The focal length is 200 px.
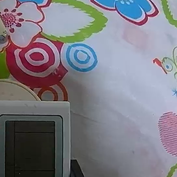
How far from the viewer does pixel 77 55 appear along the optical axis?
0.166 m

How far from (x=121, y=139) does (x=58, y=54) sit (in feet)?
0.271

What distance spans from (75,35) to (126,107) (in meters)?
0.075

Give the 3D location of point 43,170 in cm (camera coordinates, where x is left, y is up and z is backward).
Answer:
(2.2, -4.1, -9.5)

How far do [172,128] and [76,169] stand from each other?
0.096m

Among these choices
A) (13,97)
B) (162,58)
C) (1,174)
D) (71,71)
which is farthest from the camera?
(162,58)

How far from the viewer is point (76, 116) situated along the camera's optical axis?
144mm

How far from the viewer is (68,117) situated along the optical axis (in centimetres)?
10.4

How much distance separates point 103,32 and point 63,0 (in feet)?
0.177

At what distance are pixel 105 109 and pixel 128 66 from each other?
0.150 ft

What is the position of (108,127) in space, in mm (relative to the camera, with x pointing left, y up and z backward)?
(-15, -28, -146)

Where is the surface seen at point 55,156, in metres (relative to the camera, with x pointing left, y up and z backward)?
(0.016, -0.035, -0.098)

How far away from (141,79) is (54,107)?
9.3 centimetres

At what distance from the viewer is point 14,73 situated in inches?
5.90

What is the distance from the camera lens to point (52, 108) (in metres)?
0.103

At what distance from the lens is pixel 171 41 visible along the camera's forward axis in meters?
0.198

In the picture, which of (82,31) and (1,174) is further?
(82,31)

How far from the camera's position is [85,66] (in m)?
0.164

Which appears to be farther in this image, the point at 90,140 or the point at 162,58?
the point at 162,58

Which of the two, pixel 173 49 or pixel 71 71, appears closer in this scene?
pixel 71 71

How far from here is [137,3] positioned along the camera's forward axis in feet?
0.700

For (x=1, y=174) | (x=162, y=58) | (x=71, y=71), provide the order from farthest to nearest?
(x=162, y=58)
(x=71, y=71)
(x=1, y=174)

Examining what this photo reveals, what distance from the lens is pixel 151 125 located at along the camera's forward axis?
154mm
